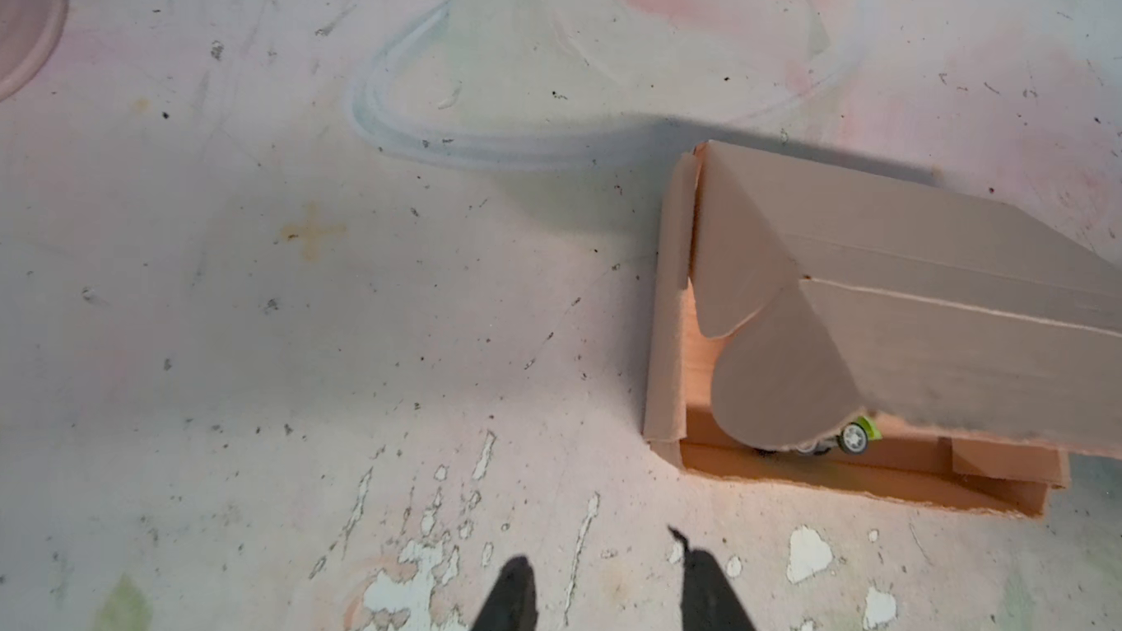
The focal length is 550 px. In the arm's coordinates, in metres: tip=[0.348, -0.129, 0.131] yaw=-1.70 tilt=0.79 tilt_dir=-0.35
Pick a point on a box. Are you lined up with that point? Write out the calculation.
Box: pixel (849, 292)
Spot straight below the gripper: (527, 505)
Error right in the image ≈ 0.062 m
Error up in the image ≈ 0.051 m
Image right, in the arm's axes = (cos(yaw), sin(yaw)) = (cos(-1.70), sin(-1.70)) = (-0.129, -0.992)
Image up, in the arm's axes = (-sin(yaw), cos(yaw)) = (0.992, -0.129)
Move = error right × image right + error up × image up = 0.062 × (-0.129, -0.992) + 0.051 × (0.992, -0.129) = (0.043, -0.068) m
New position = tip + move = (0.348, -0.129) + (0.043, -0.068) = (0.391, -0.197) m
Length of the move = √(0.043² + (-0.068)²) = 0.080 m
Lined up (within 0.02 m)? 0.080 ≥ 0.02, so no
